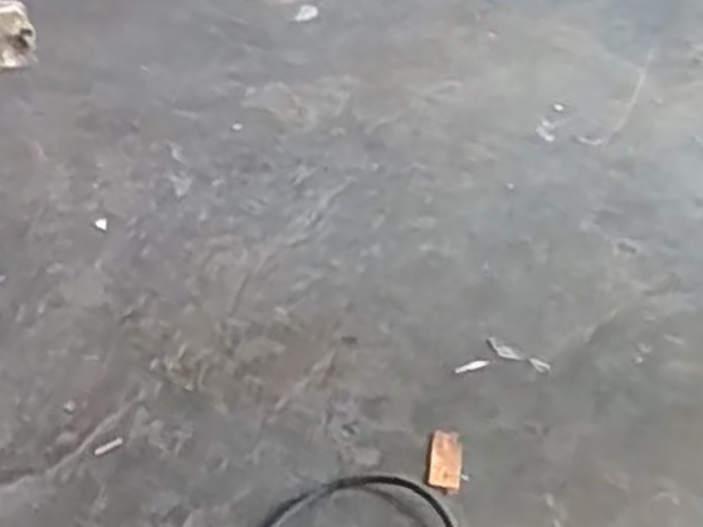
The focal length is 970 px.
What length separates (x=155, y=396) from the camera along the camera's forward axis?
2.406ft

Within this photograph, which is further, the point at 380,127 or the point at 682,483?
the point at 380,127

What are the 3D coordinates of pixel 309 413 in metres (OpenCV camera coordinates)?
(-0.031, 0.112, 0.732)

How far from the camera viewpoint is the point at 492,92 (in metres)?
1.09

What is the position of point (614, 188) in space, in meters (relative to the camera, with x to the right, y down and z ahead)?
(0.257, -0.074, 0.958)

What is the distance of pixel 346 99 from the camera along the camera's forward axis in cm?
109.1

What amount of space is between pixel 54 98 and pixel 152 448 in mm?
520

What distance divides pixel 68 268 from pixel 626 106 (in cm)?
62.0

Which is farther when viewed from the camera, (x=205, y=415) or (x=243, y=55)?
(x=243, y=55)

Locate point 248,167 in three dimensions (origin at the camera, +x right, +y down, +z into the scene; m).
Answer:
(-0.105, -0.098, 0.987)

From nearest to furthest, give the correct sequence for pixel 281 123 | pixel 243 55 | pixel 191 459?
pixel 191 459 < pixel 281 123 < pixel 243 55

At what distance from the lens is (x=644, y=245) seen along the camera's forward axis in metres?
0.90

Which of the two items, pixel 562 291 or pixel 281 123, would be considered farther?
pixel 281 123

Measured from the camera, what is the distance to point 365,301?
83.1 cm

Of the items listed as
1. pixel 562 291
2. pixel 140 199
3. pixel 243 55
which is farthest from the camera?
pixel 243 55

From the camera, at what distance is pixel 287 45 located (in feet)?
3.98

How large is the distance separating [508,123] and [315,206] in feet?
0.83

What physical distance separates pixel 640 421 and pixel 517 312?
14.3 cm

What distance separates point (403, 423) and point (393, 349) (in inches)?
3.16

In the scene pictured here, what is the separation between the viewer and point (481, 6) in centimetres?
128.2

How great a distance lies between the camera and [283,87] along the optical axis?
3.621 feet

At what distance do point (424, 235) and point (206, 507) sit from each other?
355 millimetres

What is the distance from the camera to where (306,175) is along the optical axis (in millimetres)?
972
